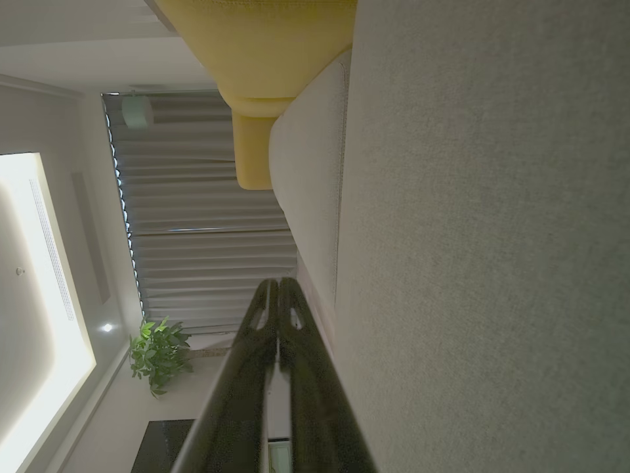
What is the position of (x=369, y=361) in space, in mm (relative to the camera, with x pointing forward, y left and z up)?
(325, -54, -126)

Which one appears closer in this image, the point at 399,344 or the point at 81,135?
the point at 399,344

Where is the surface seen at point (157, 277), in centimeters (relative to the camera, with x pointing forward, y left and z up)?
(384.5, 198.4, -51.1)

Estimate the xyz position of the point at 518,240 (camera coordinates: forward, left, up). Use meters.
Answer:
(0.161, -0.094, -0.002)

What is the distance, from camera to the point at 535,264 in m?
0.15

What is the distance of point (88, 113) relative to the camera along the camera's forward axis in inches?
126.29

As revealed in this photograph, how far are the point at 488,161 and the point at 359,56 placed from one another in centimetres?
26.8

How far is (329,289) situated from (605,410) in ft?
1.98

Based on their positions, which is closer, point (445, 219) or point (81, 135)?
point (445, 219)

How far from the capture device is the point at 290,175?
1132 mm

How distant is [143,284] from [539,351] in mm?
4368

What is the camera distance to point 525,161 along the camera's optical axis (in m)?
0.16

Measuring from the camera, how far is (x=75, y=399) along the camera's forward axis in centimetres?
269.8

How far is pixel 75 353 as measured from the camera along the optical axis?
2927mm

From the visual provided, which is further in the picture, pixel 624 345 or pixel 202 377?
pixel 202 377

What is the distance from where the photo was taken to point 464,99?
19.4 cm

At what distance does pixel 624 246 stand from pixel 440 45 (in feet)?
0.52

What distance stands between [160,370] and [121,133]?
2.58 meters

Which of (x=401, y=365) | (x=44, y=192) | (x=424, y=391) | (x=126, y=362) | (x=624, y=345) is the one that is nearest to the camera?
(x=624, y=345)

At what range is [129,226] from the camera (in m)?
3.62

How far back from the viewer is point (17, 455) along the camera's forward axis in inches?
76.81

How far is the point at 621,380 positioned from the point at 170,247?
4094 millimetres

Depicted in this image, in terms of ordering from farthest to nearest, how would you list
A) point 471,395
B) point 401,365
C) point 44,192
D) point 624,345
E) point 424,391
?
point 44,192, point 401,365, point 424,391, point 471,395, point 624,345
